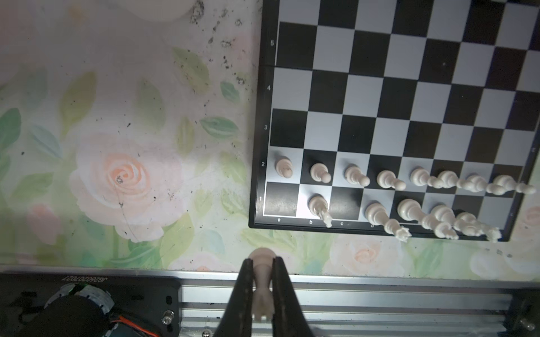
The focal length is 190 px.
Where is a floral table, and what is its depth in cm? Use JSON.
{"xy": [122, 175], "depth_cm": 19.1}
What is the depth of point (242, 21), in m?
0.17
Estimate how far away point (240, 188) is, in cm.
19.7
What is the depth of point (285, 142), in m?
0.17
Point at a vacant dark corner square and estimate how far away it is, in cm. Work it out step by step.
Position in the image: (280, 201)
Edge pixels: (265, 197), (297, 200)
Apparent size = √((297 - 265)² + (200 - 197)²) = 32 px
Actual size ≈ 3.1 cm
Distance from the camera = focal length · actual size / apparent size = 190 · 3.1 / 32 = 18.4 cm
